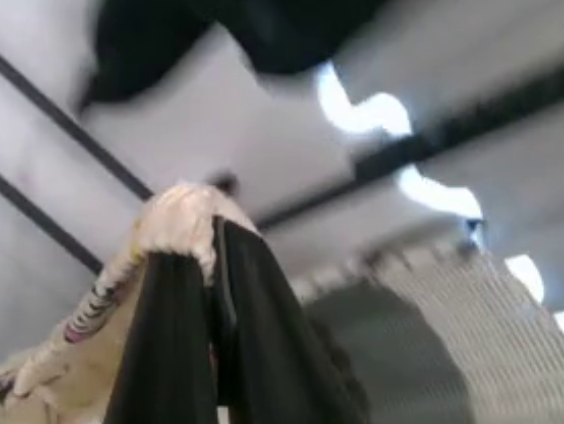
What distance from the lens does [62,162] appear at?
939 millimetres

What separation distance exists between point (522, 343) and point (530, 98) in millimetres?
385

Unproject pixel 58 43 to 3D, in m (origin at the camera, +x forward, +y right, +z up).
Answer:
(0.982, -0.343, 0.260)

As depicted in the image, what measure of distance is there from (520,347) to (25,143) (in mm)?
697

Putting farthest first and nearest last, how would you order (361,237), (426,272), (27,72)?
(361,237), (27,72), (426,272)

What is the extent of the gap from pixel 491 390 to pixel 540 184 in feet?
1.604

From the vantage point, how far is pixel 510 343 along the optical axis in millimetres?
815

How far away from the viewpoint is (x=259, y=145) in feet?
3.764

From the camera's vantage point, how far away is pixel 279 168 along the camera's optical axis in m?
1.161

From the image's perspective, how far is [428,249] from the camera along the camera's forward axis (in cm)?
65.1

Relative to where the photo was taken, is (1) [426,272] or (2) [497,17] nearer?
(1) [426,272]

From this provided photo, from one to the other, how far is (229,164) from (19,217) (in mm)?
368

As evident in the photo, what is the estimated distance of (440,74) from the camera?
1149 mm

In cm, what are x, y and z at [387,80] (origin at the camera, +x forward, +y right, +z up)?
(119.9, 17.2, 22.3)

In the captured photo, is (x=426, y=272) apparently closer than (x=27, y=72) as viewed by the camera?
Yes

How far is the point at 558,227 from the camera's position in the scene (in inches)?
50.05

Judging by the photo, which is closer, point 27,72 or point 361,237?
point 27,72

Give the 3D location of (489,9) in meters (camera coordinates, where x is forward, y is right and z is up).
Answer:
(1.039, 0.289, 0.289)

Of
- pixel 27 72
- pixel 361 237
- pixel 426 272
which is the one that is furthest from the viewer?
pixel 361 237

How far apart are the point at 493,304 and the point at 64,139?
61.7 cm

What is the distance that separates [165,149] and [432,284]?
0.478 meters

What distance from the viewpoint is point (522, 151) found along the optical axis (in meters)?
1.200

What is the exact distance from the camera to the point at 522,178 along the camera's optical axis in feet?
4.059
